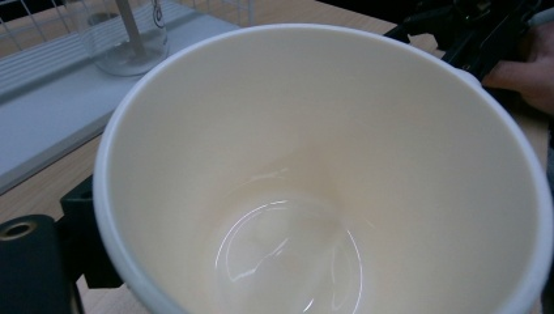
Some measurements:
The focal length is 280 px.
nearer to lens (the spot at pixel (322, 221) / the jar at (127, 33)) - the spot at pixel (322, 221)
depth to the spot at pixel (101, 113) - 23.5 cm
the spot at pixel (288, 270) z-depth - 13.1 cm
